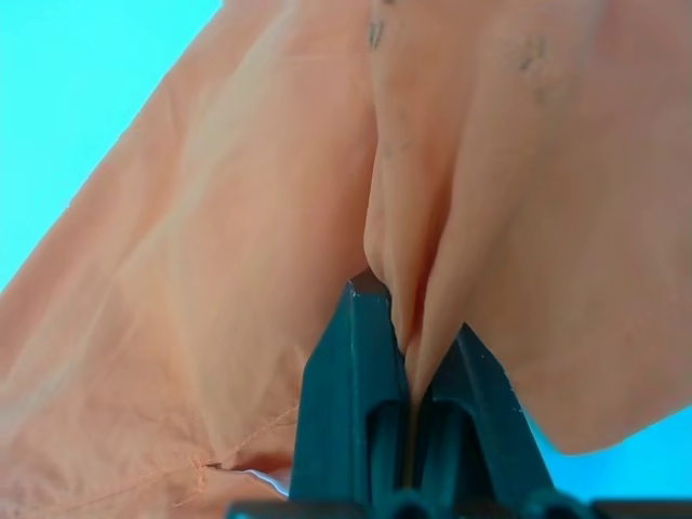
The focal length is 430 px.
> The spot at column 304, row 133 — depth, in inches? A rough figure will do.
4 in
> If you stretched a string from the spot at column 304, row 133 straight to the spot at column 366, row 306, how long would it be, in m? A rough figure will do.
0.05 m
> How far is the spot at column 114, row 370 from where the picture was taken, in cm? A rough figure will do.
13 cm
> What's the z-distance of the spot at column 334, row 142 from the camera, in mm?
98 mm
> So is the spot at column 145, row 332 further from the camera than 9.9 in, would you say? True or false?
False
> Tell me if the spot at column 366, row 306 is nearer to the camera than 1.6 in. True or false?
False
